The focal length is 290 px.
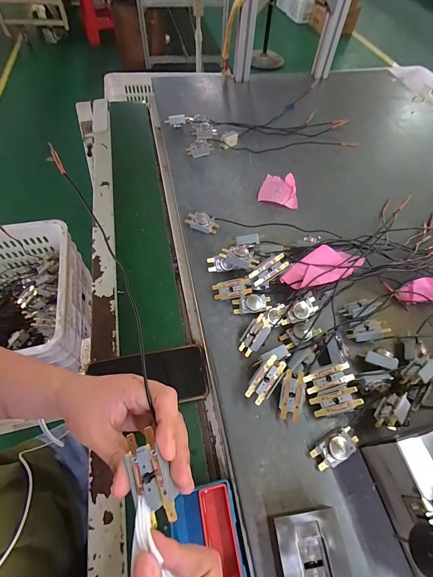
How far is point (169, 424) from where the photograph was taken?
211 millimetres

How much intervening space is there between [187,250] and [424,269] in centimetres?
38.6

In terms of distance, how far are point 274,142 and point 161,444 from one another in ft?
2.26

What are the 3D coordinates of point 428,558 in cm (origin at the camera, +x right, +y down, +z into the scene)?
(14.6, 18.5, 19.8)

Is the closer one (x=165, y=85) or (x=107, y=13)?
(x=165, y=85)

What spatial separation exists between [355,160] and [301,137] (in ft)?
0.47

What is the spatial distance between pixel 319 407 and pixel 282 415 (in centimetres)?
4.8

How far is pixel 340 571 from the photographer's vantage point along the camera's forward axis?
0.27 metres

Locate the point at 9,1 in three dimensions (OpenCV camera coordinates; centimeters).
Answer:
(-112.4, -156.3, 152.9)

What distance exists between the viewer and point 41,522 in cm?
34.8

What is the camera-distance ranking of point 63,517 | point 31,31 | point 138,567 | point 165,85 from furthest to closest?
point 31,31 → point 165,85 → point 63,517 → point 138,567

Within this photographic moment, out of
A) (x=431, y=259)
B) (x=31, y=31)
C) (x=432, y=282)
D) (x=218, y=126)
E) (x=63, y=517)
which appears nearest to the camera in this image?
(x=63, y=517)

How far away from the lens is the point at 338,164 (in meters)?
0.64

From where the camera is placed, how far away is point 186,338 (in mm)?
446

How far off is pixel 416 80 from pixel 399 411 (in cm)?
167.9

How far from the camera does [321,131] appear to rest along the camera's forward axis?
0.73 meters

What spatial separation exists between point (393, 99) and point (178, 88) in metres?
0.68

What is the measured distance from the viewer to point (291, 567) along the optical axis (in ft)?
0.90

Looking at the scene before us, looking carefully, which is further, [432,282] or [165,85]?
[165,85]

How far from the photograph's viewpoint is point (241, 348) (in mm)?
407

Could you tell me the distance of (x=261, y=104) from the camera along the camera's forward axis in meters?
0.90

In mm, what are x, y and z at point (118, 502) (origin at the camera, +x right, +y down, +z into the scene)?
(-113, 247, 339)
